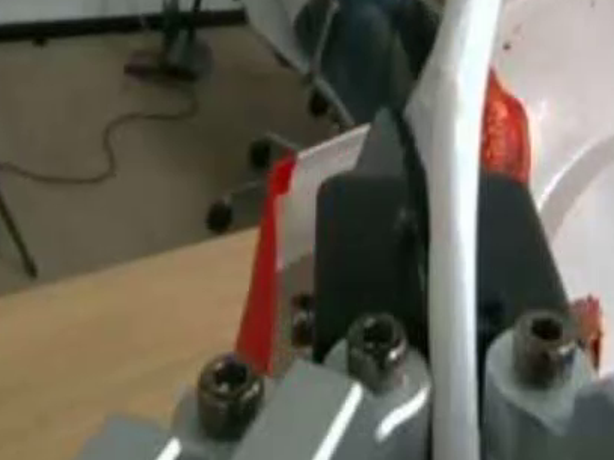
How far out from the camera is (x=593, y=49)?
20.5 centimetres

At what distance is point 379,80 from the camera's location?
1.772m

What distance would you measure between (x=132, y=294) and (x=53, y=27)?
2.466 m

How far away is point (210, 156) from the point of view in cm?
254.8

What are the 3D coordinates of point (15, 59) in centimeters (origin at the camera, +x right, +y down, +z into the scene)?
(-107.8, -48.0, 274.5)

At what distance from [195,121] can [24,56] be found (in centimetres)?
67.7

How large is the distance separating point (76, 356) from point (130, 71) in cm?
240.0

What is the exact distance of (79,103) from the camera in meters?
2.616

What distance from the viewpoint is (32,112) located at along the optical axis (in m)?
2.503

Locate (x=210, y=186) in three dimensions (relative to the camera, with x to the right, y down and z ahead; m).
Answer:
(-0.310, -0.112, 2.412)

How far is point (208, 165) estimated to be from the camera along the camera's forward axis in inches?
98.47

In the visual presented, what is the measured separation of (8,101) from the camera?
99.16 inches

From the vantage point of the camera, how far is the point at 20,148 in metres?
2.351

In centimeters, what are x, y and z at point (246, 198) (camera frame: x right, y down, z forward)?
(-18.8, -8.1, 236.1)

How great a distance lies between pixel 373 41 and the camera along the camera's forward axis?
1758 millimetres
